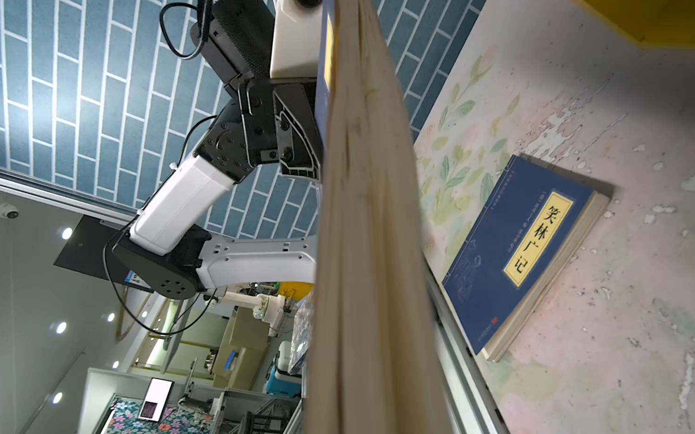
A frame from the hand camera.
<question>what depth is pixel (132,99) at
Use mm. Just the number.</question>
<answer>638</answer>
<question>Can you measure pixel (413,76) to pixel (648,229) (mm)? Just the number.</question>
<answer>531</answer>
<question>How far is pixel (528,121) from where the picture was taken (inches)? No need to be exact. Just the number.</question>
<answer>15</answer>
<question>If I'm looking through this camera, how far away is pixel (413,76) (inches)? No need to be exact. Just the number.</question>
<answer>26</answer>
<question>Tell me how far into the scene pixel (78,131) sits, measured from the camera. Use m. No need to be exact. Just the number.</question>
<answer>0.66</answer>
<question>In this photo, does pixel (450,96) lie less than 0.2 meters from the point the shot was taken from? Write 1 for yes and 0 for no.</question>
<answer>0</answer>
